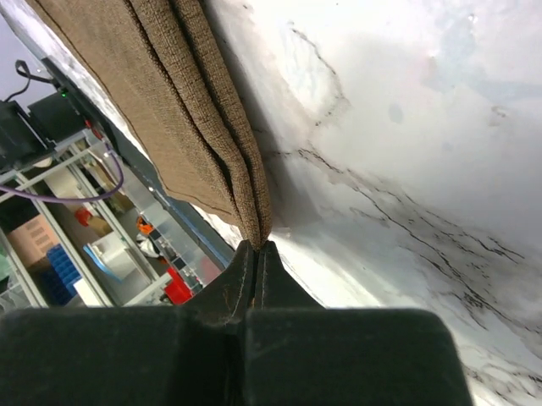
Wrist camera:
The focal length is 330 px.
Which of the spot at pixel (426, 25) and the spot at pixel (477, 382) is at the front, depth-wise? The nearer to the camera, of the spot at pixel (426, 25) and the spot at pixel (477, 382), is the spot at pixel (426, 25).
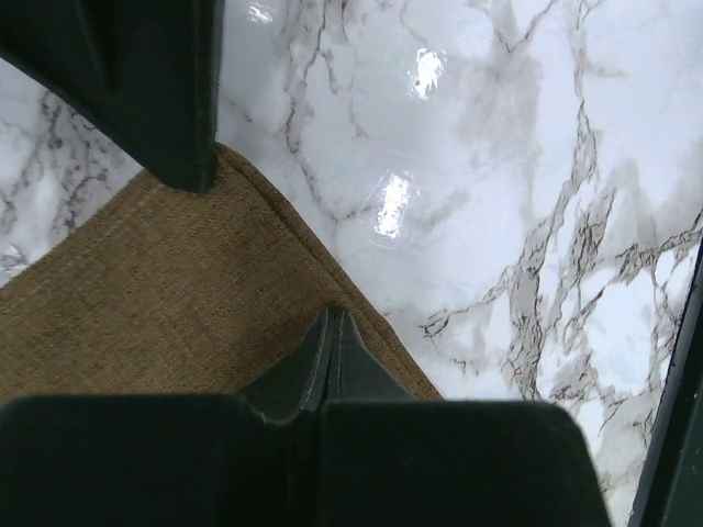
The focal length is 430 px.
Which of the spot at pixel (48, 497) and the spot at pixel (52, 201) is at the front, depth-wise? The nearer to the camera, of the spot at pixel (48, 497) and the spot at pixel (52, 201), is the spot at pixel (48, 497).
